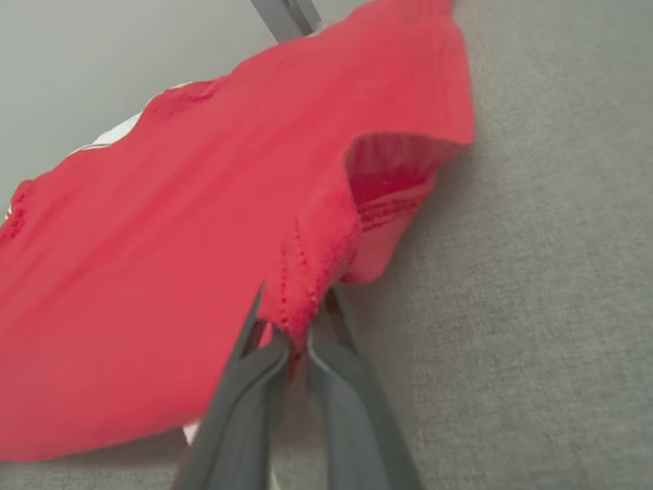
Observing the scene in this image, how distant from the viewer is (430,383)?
14.7 cm

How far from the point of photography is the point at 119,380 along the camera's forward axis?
7.22 inches

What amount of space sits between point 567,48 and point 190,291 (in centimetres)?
19.5

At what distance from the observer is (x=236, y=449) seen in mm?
61

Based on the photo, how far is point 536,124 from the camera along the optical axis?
0.619 ft

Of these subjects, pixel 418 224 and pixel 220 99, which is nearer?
pixel 418 224

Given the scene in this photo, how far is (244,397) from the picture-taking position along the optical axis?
69mm

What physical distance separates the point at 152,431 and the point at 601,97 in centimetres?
21.1

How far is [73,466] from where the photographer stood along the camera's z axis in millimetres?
199

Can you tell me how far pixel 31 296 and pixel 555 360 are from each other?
0.27m

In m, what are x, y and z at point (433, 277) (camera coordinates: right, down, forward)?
(0.038, 0.012, 0.169)

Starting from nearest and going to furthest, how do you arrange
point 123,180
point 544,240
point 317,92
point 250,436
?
point 250,436
point 544,240
point 317,92
point 123,180

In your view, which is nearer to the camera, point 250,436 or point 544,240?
point 250,436

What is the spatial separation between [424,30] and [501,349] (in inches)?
6.83

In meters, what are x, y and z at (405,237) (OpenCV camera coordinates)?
(0.031, -0.003, 0.186)

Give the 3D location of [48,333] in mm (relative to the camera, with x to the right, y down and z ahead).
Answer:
(-144, 46, 229)

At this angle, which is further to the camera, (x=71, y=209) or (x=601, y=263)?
(x=71, y=209)

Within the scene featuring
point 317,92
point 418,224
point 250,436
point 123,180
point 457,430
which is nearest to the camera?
point 250,436

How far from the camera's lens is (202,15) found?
589 mm

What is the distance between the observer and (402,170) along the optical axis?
6.94 inches

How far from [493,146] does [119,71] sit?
61.8 cm

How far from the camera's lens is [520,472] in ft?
0.40

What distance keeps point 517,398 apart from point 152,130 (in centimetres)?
31.6
